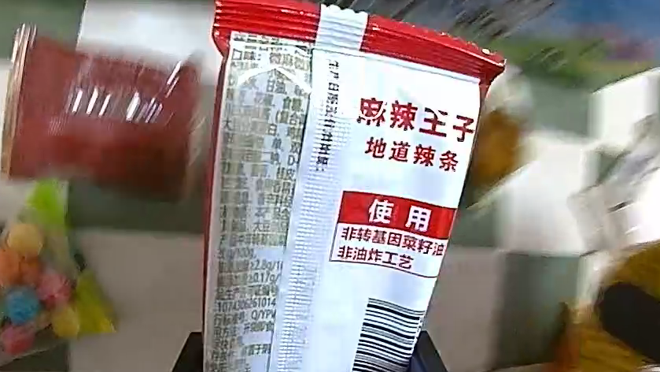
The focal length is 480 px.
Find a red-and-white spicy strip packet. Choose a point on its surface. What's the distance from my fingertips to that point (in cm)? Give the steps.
Where the fingertips would meet: pixel (301, 334), depth ~ 13.1 cm
Red-and-white spicy strip packet: pixel (334, 250), depth ~ 9.4 cm
Ahead = object depth - fingertip depth = 9.4 - 13.1 = -3.7 cm
Right of the fingertips ~ 0.7 cm
Down from the fingertips ~ -2.7 cm
Total distance = sqrt(ahead**2 + right**2 + down**2) = sqrt((-3.7)**2 + 0.7**2 + (-2.7)**2) = 4.6 cm
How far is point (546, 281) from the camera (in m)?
0.293
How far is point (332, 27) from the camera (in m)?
0.082
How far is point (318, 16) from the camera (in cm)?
8.1
